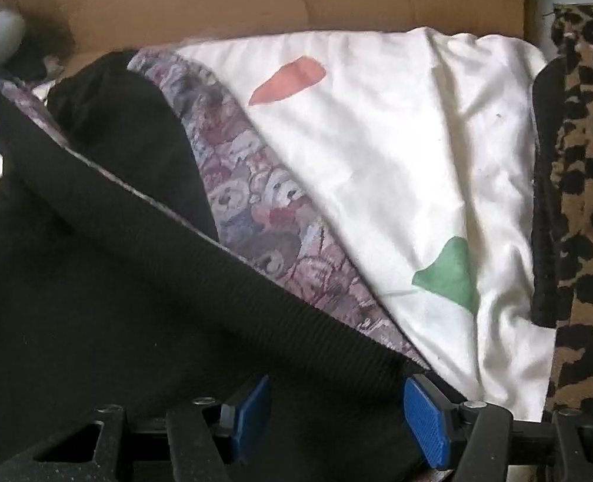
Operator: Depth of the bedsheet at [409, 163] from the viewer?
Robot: In camera coordinates, the bedsheet at [409, 163] has a depth of 25.6 cm.
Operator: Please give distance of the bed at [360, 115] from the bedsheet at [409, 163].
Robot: As the crow flies, the bed at [360, 115] to the bedsheet at [409, 163] is 7.1 cm.
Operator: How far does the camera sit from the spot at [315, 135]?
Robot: The spot at [315, 135] lies at roughly 30.6 cm from the camera.
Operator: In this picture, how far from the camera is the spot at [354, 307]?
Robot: The range from the camera to the spot at [354, 307] is 19.8 cm.
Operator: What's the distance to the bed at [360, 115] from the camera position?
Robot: The estimated depth of the bed at [360, 115] from the camera is 30.7 cm.
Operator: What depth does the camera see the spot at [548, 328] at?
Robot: Relative to the camera, the spot at [548, 328] sits at a depth of 17.1 cm.
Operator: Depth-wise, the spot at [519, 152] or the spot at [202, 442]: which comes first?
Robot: Looking at the spot at [519, 152] and the spot at [202, 442], the camera sits closer to the spot at [202, 442].
